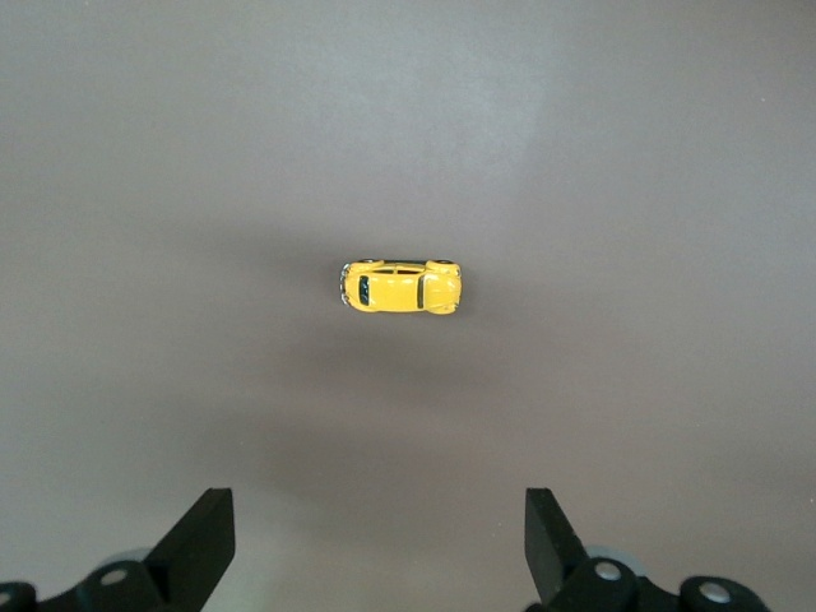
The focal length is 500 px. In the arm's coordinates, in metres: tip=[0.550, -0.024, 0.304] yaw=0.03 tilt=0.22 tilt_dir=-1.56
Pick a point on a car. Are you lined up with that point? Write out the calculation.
Car: at (400, 286)
Where the gripper would land: (400, 286)
Offset right in the image: about 0.000 m
Offset up in the image: about 0.001 m
Image right, in the arm's axes = (cos(yaw), sin(yaw)) = (cos(0.03), sin(0.03)) = (1.000, 0.030)
Image up, in the arm's axes = (-sin(yaw), cos(yaw)) = (-0.030, 1.000)
Move = offset right * image right + offset up * image up = 0.000 * (1.000, 0.030) + 0.001 * (-0.030, 1.000) = (0.000, 0.001) m
Target = tip + move = (0.550, -0.024) + (0.000, 0.001) = (0.550, -0.023) m
Length of the move = sqrt(0.000^2 + 0.001^2) = 0.001 m
Lined up (within 0.02 m)? 0.001 < 0.02, so yes
